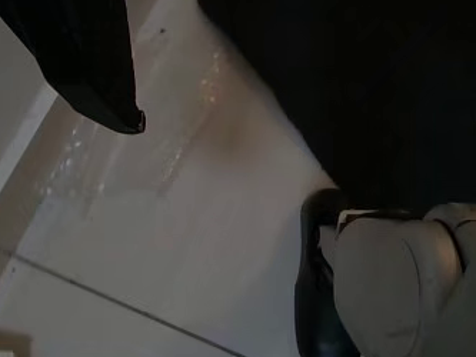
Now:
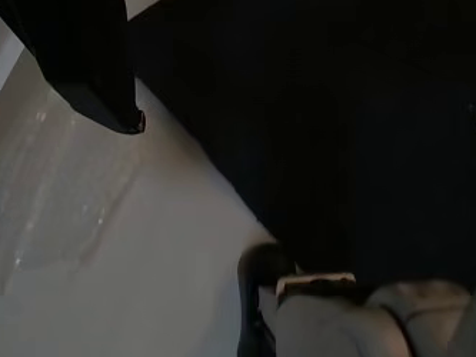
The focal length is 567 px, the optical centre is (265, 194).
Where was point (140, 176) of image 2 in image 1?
[216, 118]
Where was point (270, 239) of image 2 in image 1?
[332, 185]
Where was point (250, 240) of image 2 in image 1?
[314, 186]
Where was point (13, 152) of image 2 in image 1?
hidden
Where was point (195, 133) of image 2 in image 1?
[269, 82]
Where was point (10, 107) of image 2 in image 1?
hidden
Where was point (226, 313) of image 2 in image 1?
[287, 250]
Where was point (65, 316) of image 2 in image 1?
[141, 239]
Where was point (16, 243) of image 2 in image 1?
[101, 170]
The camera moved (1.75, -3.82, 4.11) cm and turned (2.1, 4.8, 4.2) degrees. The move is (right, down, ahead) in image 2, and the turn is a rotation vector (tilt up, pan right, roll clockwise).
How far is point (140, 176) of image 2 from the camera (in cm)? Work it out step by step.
Match in image 1: (216, 118)
Lens distortion: small
Corrected for the turn = (216, 118) rotated by (-2.1, -4.8, -4.2) degrees = (163, 144)
Disparity in y = 144 - 176 = -32 px
Pixels from centre = 144 - 194 = -50 px
Depth = (focal length × move down - pixels from centre × move ahead) / disparity = (567 × (-3.82) - (-50) × 4.11) / (-32) = (-2165.94 - (-205.5)) / (-32) = -1960.44 / (-32) = 61.3 cm
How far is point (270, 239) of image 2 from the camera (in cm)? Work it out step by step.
Match in image 1: (332, 185)
Lens distortion: small
Corrected for the turn = (332, 185) rotated by (-2.1, -4.8, -4.2) degrees = (284, 203)
Disparity in y = 203 - 239 = -36 px
Pixels from centre = 203 - 194 = 9 px
Depth = (focal length × move down - pixels from centre × move ahead) / disparity = (567 × (-3.82) - 9 × 4.11) / (-36) = (-2165.94 - 36.99) / (-36) = -2202.93 / (-36) = 61.2 cm
